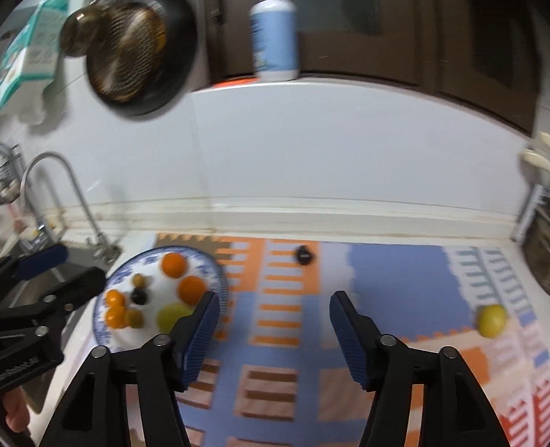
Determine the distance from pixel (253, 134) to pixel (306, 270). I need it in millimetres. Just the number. 212
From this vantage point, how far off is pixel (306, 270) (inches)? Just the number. 12.8
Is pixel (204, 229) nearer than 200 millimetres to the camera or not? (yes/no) no
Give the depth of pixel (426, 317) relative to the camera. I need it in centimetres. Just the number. 23.8
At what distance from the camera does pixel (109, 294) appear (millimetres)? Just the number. 257
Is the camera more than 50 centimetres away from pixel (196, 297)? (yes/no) no
